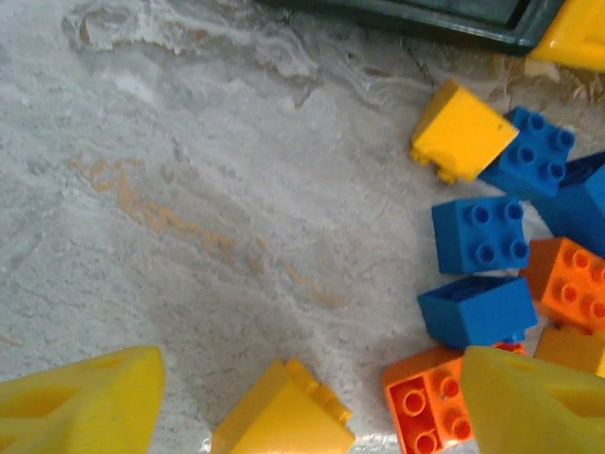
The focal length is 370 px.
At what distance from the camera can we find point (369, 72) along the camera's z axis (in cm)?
17.3

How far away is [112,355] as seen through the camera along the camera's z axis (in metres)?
0.083

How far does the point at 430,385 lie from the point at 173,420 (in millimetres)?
101

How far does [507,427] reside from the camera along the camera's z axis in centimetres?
7.3

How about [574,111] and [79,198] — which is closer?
[79,198]

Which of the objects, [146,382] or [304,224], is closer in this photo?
[146,382]

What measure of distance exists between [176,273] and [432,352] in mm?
114

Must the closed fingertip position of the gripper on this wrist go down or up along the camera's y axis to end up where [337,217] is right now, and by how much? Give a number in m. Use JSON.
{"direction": "up", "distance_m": 0.040}

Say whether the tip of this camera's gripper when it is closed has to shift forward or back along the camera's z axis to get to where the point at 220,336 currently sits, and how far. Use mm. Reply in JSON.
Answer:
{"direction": "forward", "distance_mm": 55}

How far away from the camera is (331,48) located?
0.170m

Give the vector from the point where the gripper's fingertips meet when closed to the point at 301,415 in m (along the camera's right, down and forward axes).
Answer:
(-0.003, 0.029, 0.032)

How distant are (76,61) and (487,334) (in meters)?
0.193

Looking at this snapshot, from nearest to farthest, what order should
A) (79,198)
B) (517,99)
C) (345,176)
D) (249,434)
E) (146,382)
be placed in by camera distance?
(146,382)
(249,434)
(79,198)
(345,176)
(517,99)

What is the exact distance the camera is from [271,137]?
0.527 ft

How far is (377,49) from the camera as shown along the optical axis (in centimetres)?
17.5

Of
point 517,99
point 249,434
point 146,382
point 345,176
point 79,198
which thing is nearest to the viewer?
point 146,382

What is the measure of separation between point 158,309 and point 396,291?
0.329 feet

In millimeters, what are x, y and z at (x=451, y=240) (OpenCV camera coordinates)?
(62, 6, 159)

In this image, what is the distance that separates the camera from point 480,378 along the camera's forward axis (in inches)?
3.29

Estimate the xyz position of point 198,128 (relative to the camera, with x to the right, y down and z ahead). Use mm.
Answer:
(-45, -42, 155)

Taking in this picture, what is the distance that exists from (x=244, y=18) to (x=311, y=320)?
135mm

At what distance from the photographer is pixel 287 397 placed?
125 mm

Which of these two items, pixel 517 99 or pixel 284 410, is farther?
pixel 517 99

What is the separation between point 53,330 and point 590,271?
224 millimetres

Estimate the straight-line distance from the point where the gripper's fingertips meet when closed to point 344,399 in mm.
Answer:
75

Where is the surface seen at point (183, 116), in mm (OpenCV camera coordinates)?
(-51, -46, 154)

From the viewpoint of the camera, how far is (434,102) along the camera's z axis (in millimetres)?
169
